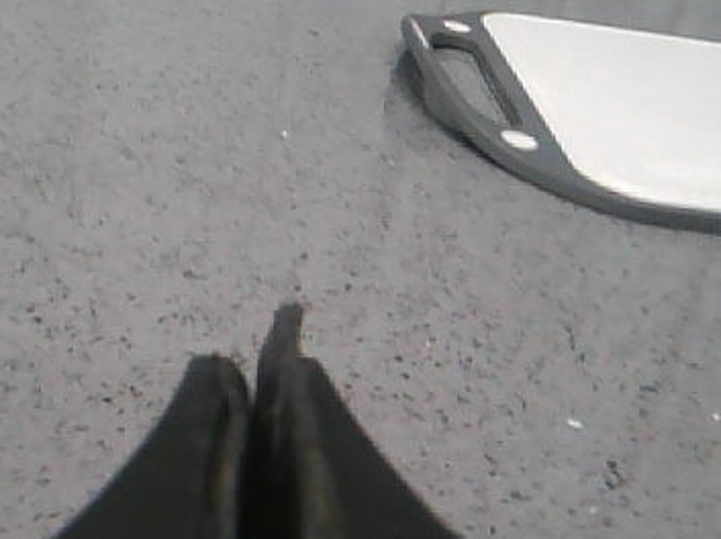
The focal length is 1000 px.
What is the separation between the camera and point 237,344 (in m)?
0.278

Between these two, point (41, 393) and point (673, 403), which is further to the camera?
point (673, 403)

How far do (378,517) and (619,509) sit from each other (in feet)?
0.600

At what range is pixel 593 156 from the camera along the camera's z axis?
429mm

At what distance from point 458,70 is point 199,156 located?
18.8cm

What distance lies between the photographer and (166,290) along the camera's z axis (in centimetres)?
29.2

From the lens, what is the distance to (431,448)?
0.257m

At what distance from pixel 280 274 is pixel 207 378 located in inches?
7.86

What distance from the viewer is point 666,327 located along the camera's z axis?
1.090 feet

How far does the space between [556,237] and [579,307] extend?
0.046 metres

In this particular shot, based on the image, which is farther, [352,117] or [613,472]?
[352,117]

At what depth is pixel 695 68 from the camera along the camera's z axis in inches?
22.48

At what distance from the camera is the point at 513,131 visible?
0.437 metres

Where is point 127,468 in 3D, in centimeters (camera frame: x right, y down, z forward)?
(-2.1, 1.8, 9.1)

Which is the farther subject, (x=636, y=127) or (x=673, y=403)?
(x=636, y=127)

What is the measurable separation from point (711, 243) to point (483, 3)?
293 millimetres

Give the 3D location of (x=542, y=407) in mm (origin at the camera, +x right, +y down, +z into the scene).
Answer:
(49, 37, 282)

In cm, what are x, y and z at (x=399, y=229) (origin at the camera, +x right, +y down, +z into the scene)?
(1.3, -1.4, 35.3)

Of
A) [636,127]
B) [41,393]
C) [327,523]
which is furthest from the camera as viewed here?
[636,127]

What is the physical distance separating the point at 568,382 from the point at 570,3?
441 millimetres

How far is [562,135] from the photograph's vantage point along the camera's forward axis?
444mm

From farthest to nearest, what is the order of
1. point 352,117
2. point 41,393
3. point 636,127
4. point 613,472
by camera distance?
point 636,127 > point 352,117 > point 613,472 > point 41,393

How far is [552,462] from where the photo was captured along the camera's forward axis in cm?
26.4
